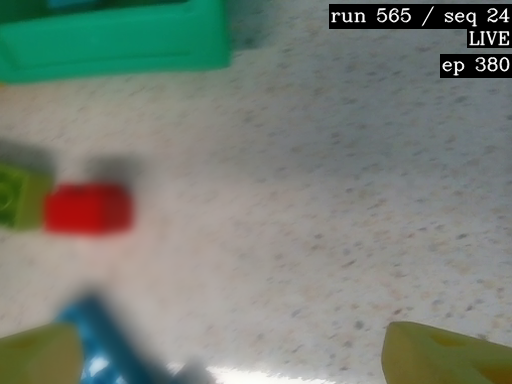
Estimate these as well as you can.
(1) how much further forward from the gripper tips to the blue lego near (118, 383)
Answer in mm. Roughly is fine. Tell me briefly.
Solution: That'd be 64 mm.
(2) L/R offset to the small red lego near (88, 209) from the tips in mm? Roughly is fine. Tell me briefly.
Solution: 65 mm to the left, more or less.
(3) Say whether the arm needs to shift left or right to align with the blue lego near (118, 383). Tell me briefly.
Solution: Easy: left.
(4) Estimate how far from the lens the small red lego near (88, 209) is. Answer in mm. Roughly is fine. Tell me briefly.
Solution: Somewhere near 183 mm.
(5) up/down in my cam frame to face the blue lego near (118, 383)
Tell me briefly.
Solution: Looks like down.
